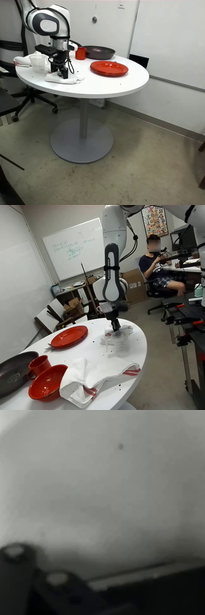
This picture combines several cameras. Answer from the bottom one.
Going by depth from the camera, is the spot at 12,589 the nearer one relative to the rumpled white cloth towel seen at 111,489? yes
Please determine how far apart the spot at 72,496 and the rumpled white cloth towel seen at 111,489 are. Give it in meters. My estimate is 0.012 meters.
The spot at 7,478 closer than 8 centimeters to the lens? no
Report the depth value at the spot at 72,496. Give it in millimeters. The camera is 145 millimeters from the spot at 72,496.
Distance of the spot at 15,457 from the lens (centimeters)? Approximately 14.3 centimeters.
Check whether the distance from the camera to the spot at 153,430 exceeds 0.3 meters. no
